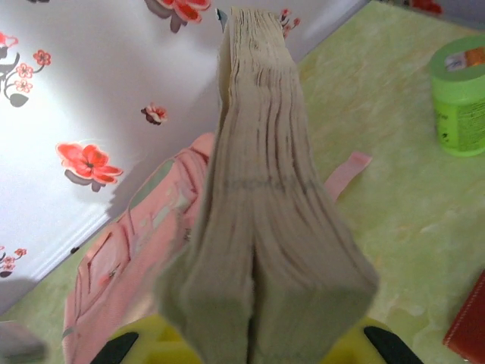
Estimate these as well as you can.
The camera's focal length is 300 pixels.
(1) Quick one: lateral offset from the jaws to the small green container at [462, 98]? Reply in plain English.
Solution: Compared with the fingertips, the small green container sits off to the side by 172 mm right.
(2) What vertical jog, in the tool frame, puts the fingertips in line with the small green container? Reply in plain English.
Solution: The gripper's vertical error to the small green container, expressed in its own frame, is 36 mm up.
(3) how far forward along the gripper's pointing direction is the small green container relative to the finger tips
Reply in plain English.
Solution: Ignoring sideways offset, the small green container is ahead of the fingertips along the gripper's pointing direction by 170 mm.
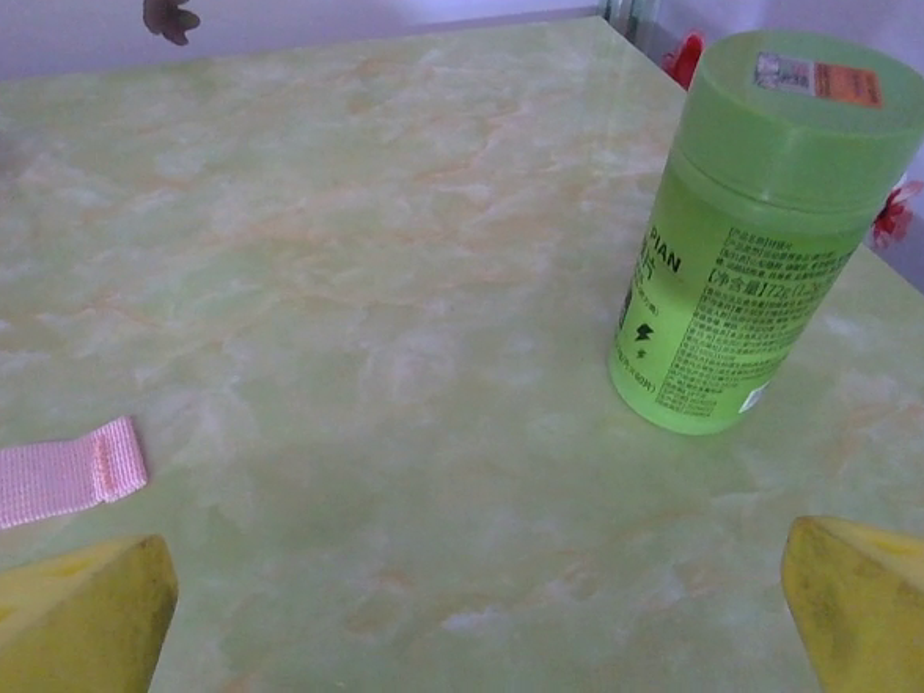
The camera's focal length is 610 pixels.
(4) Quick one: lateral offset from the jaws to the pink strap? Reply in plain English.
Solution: Compared with the fingertips, the pink strap sits off to the side by 123 mm left.
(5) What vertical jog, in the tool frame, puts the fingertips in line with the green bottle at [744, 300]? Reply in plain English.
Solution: The gripper's vertical error to the green bottle, expressed in its own frame, is 13 mm up.
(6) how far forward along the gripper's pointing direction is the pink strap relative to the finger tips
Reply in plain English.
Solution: Ignoring sideways offset, the pink strap is ahead of the fingertips along the gripper's pointing direction by 73 mm.
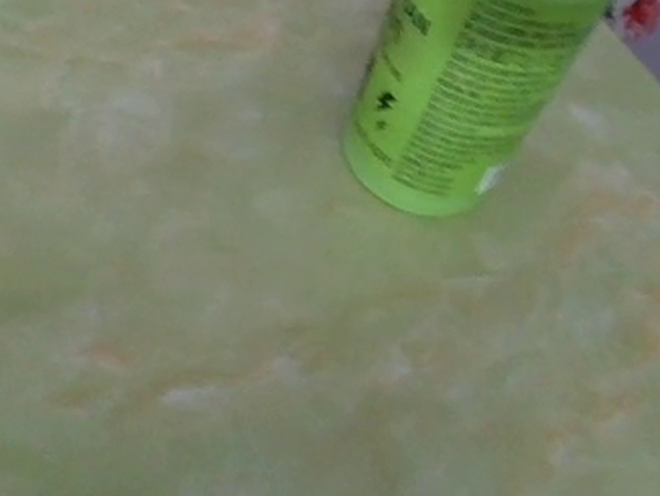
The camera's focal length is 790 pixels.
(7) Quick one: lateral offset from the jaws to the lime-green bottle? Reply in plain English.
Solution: Compared with the fingertips, the lime-green bottle sits off to the side by 47 mm right.
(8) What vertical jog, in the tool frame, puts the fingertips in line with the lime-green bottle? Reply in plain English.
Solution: The gripper's vertical error to the lime-green bottle, expressed in its own frame, is 29 mm up.
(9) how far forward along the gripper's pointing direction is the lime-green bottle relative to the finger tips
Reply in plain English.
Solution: Ignoring sideways offset, the lime-green bottle is ahead of the fingertips along the gripper's pointing direction by 106 mm.
